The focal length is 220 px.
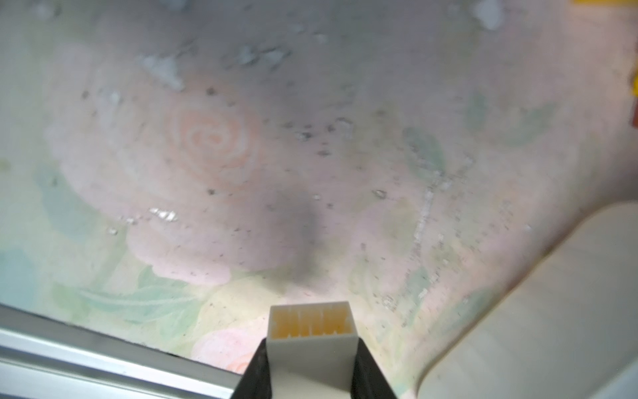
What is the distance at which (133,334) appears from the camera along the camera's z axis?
0.383ft

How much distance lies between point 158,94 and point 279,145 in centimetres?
4.8

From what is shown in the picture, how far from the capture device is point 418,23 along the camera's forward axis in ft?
0.309

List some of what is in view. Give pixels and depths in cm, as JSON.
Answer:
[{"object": "small cream-white plastic brick", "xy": [311, 325], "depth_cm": 8.2}, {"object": "shallow white plastic tub", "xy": [552, 311], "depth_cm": 14.1}]

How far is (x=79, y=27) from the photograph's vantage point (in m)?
0.073

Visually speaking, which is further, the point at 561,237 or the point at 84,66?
the point at 561,237

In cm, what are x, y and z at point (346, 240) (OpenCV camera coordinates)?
(1.9, 1.4, 12.4)

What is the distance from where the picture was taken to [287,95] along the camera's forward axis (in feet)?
0.306

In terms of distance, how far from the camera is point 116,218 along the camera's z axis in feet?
0.313

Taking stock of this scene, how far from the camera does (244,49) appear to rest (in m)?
0.085

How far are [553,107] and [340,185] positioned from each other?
0.126m

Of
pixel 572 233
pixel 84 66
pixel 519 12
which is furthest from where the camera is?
pixel 572 233

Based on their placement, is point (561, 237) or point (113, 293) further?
point (561, 237)

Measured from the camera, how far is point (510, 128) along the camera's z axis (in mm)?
122

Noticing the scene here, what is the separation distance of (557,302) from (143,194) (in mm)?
239

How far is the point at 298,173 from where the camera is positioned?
0.106m

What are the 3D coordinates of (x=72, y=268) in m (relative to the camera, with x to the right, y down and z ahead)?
(-0.106, 0.022, 0.099)

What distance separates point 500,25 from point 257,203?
0.134 meters
